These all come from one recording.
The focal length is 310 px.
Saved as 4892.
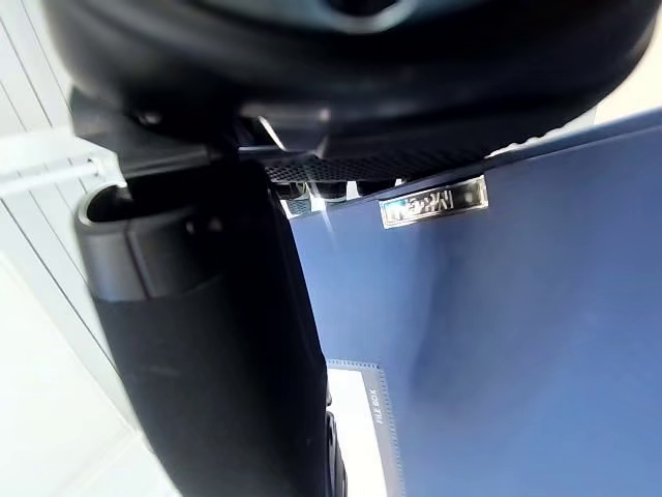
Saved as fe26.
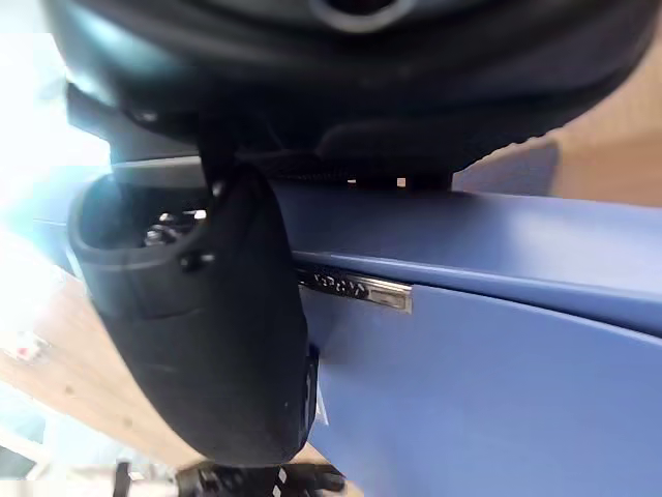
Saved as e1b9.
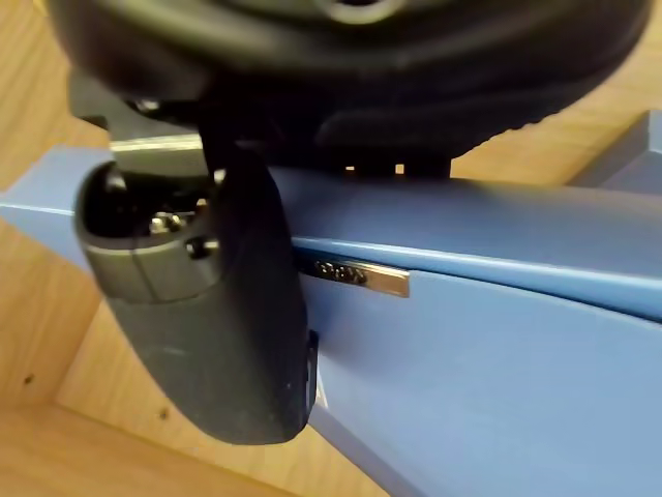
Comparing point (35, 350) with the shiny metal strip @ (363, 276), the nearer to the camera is the shiny metal strip @ (363, 276).
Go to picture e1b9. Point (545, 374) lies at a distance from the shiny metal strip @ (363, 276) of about 1.9 inches.
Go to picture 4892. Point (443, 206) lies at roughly 3.6 inches from the camera.
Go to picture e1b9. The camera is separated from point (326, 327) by 3.6 inches.
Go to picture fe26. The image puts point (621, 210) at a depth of 2.5 inches.
